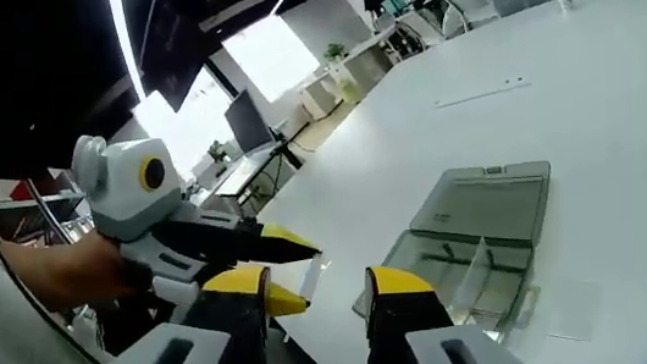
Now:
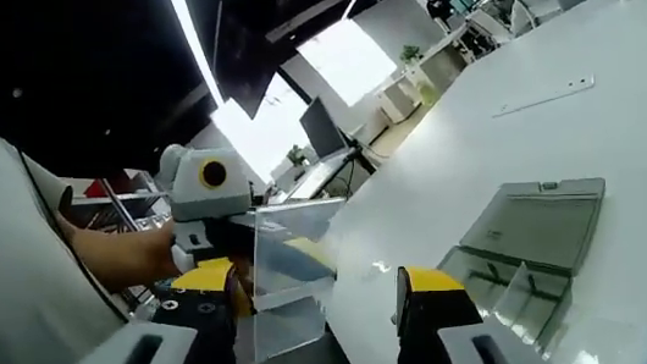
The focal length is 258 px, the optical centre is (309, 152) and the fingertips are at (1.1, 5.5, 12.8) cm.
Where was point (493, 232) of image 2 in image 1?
[441, 215]
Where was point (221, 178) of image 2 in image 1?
[160, 178]
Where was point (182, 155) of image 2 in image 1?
[107, 152]
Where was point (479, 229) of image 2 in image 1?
[426, 213]
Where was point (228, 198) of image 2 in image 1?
[167, 199]
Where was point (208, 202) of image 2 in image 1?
[148, 204]
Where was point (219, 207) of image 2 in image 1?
[160, 209]
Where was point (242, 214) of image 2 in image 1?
[175, 212]
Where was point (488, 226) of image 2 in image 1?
[436, 210]
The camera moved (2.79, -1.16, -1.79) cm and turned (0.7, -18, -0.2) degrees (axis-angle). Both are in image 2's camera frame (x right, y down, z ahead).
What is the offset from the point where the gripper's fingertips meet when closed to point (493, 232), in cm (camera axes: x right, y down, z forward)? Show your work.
Same point in image 1: (441, 215)
Lens distortion: too large to triangulate
Depth ≈ 23.7 cm
Right of the camera ≈ 21.8 cm
Down from the camera ≈ 9.5 cm
From the fingertips = (right, down, depth) - fingertips = (21.8, 9.5, 23.7) - (1.1, 5.5, 12.8) = (20.7, 4.0, 10.9) cm
Between the fingers? no
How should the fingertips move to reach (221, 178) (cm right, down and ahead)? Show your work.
Same point in image 1: (160, 178)
Lens distortion: too large to triangulate
Depth ≈ 22.2 cm
Right of the camera ≈ -7.9 cm
Down from the camera ≈ 2.4 cm
From the fingertips = (right, down, depth) - fingertips = (-7.9, 2.4, 22.2) - (1.1, 5.5, 12.8) = (-9.0, -3.1, 9.4) cm
Between the fingers? no
